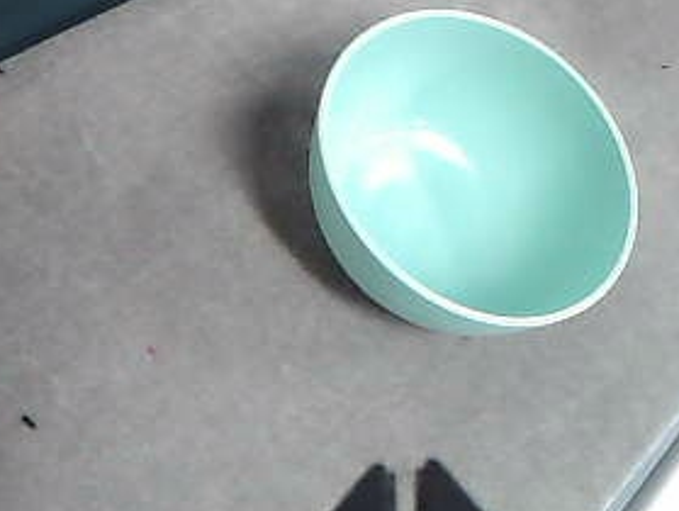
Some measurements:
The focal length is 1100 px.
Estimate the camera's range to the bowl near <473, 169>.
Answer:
0.430 meters.
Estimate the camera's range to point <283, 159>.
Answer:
0.410 meters.
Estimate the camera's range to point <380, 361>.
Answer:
0.391 meters.
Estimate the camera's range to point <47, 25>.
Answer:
0.390 meters.
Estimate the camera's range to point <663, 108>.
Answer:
0.491 meters.
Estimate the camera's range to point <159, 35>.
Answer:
0.411 meters.
